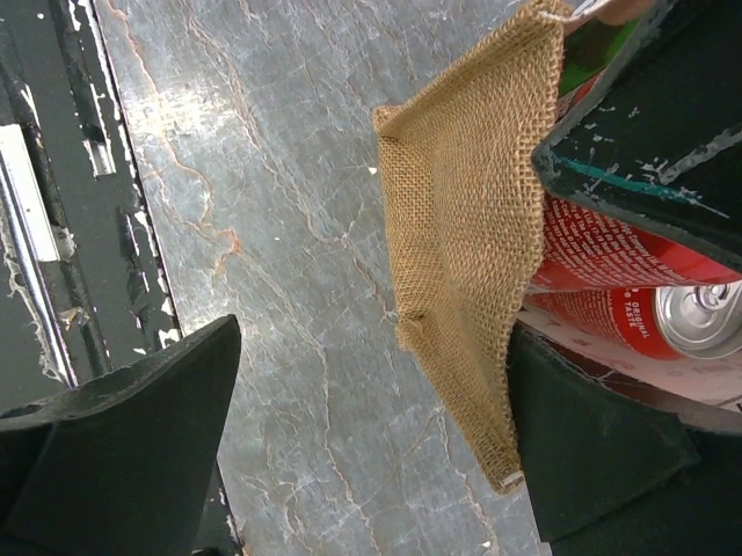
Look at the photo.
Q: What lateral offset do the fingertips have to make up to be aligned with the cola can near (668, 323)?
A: 11.1 centimeters to the right.
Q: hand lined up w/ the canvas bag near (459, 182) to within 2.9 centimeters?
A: Nope.
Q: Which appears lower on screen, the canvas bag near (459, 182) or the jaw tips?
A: The jaw tips.
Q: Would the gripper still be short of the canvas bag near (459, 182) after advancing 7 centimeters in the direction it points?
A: Nope.
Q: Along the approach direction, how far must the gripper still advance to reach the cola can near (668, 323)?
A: Approx. 1.0 centimeters.
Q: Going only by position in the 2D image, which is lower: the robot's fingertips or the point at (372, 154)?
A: The robot's fingertips.
